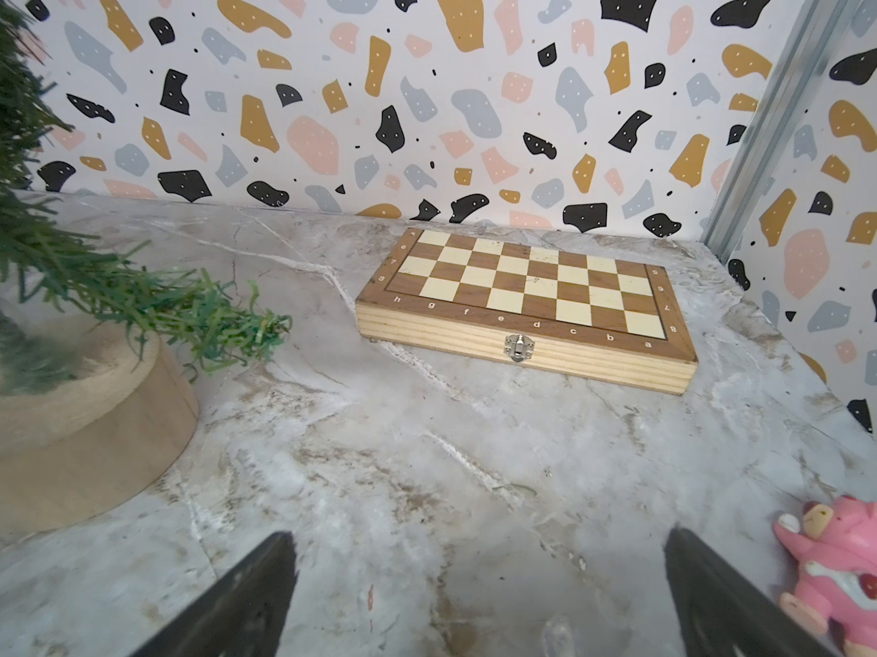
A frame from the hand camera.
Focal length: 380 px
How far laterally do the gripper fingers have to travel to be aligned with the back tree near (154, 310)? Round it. left 12 cm
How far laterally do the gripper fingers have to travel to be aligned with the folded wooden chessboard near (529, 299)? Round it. right 3 cm
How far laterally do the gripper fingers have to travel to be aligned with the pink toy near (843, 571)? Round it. right 16 cm
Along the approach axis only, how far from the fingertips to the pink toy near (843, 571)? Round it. 4 cm
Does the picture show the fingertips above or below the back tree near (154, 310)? below
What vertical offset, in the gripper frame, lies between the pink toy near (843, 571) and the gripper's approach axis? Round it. down 7 cm
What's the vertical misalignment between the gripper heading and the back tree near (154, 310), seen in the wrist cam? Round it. up 3 cm
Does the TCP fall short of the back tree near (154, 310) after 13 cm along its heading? no
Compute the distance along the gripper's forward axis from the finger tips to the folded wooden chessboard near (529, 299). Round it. 21 cm
